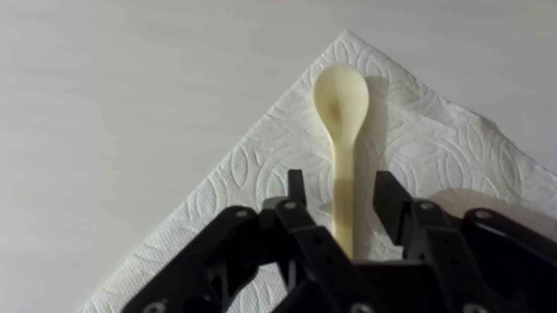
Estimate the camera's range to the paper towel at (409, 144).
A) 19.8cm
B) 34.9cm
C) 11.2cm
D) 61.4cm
A) 19.8cm
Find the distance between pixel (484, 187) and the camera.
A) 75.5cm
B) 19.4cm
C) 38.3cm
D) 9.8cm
B) 19.4cm
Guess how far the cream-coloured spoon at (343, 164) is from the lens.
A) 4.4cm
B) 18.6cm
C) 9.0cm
B) 18.6cm
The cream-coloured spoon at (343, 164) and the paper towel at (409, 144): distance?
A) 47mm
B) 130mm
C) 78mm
A) 47mm
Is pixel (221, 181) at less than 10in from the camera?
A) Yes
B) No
A) Yes
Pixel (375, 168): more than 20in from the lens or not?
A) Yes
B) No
B) No
